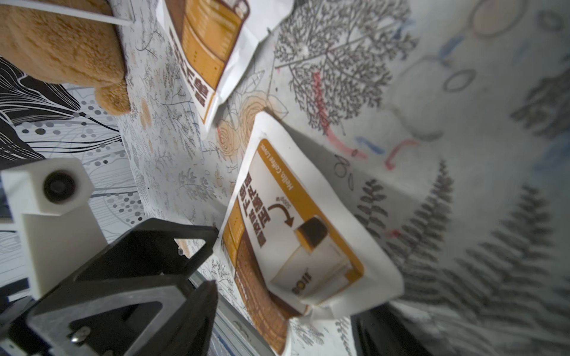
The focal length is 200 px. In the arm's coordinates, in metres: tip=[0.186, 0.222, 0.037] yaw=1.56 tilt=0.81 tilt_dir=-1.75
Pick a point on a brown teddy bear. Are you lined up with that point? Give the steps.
Brown teddy bear: at (64, 48)
Where the gripper would land, going straight down: (317, 262)
Error right in the image ≈ -0.338 m
Error up in the image ≈ 0.136 m
Image right, in the arm's axes = (cos(yaw), sin(yaw)) = (cos(1.56), sin(1.56)) = (0.011, 1.000)
Image up, in the arm's axes = (-sin(yaw), cos(yaw)) = (-1.000, 0.011)
Move = error right * image right + error up * image up = -0.338 * (0.011, 1.000) + 0.136 * (-1.000, 0.011) = (-0.140, -0.337) m
Target = tip + move = (0.186, 0.222) + (-0.140, -0.337) = (0.046, -0.115) m
Distance to move = sqrt((-0.140)^2 + (-0.337)^2) = 0.365 m
Lined up (within 0.02 m)? 0.365 >= 0.02, so no
